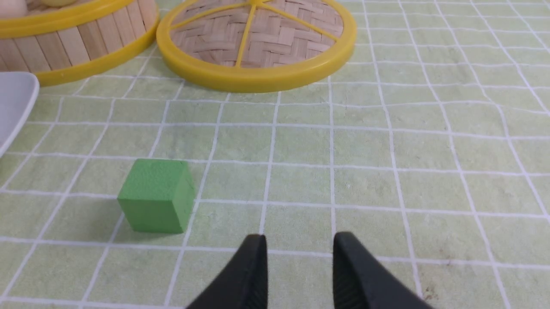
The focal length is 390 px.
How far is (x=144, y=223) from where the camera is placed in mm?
253

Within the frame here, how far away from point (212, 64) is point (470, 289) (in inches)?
11.21

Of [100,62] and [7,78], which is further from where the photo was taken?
[100,62]

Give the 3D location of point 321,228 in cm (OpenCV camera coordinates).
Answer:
(2.6, 4.5, 25.9)

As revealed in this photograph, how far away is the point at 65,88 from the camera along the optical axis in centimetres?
38.1

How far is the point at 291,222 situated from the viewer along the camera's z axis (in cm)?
26.4

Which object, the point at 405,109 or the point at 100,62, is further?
the point at 100,62

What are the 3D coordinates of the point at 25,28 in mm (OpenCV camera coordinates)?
(-228, -117, 344)

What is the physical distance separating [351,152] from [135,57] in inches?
10.38

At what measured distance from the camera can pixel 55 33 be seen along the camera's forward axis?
35.6cm

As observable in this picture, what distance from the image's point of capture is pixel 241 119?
13.50 inches

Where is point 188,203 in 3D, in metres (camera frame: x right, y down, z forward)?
(-0.065, 0.028, 0.267)

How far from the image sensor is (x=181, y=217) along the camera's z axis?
0.253 metres

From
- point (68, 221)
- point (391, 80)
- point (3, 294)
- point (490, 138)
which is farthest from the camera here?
point (391, 80)

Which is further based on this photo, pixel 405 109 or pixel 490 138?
pixel 405 109

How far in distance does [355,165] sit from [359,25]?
0.775 ft

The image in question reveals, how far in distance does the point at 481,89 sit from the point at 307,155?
0.614 ft

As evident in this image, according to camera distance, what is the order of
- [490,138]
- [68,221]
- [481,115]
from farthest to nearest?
[481,115]
[490,138]
[68,221]

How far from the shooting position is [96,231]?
0.262 meters

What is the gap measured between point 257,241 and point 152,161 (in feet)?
0.565

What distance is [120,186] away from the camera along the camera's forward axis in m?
0.290

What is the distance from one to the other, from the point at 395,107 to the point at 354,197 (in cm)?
11.5

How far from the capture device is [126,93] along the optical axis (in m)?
0.374
